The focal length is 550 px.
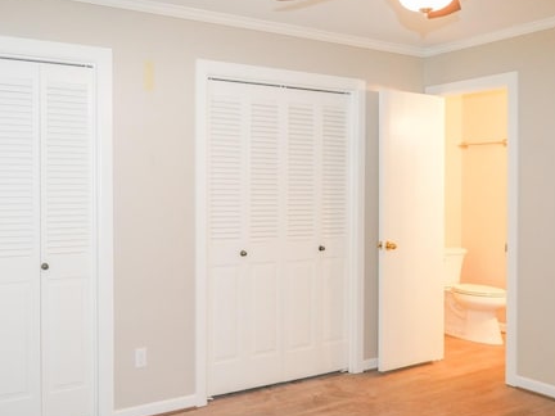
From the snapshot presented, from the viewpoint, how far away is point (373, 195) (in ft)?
14.0

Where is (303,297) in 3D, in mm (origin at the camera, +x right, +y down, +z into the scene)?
(183, 638, 3996)

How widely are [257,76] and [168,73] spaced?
635 millimetres

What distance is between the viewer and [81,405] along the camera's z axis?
3.10m

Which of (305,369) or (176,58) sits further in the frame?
(305,369)

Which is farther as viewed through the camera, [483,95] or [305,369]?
[483,95]

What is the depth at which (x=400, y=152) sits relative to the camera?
13.7ft

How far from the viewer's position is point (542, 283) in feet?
12.7

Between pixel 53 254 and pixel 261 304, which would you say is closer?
pixel 53 254

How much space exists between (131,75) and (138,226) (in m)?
0.90

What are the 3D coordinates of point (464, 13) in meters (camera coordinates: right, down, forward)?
(1.18, -1.24, 3.59)

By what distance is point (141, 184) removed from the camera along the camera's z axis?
3208 mm

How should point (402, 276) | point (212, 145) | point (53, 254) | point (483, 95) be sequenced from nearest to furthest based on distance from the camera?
point (53, 254) → point (212, 145) → point (402, 276) → point (483, 95)

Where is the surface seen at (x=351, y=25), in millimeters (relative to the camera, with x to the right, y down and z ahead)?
(497, -1245, 3769)

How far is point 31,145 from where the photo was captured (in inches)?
114

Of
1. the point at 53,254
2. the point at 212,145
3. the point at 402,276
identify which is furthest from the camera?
the point at 402,276

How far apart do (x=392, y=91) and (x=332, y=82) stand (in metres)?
0.46

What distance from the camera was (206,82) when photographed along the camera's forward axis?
11.3 ft

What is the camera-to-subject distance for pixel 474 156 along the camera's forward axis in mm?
5707

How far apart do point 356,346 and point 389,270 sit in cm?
62

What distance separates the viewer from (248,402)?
3574 millimetres

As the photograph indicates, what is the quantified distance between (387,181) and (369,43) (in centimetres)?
105

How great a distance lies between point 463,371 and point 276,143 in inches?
88.1
